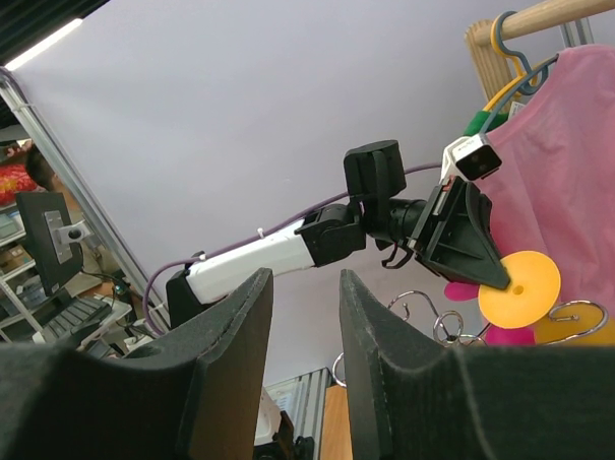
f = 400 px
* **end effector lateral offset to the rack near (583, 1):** Right 0.235 m.
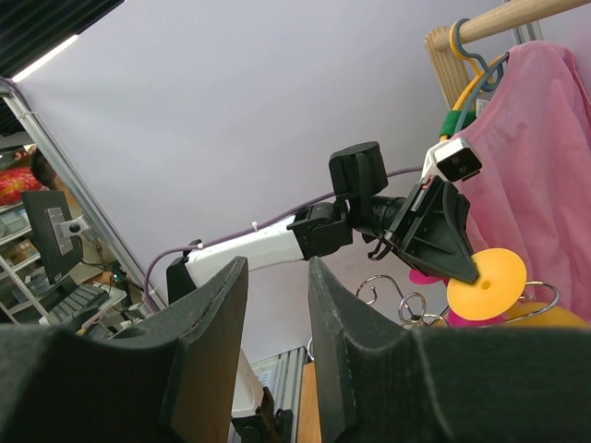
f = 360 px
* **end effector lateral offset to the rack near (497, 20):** Right 0.242 m.
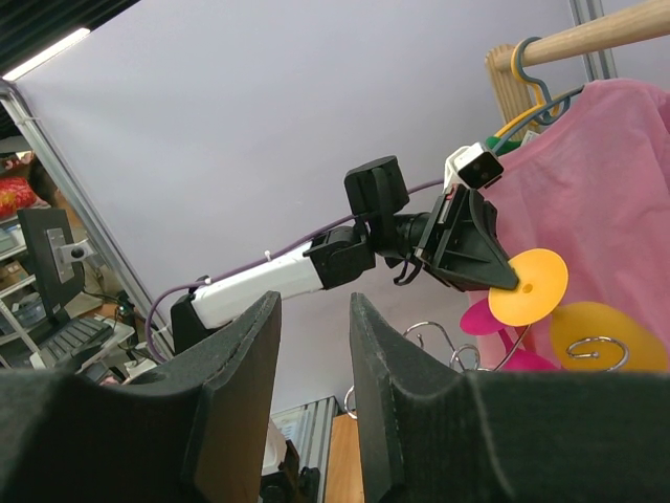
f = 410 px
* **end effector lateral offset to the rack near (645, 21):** Right 0.243 m.
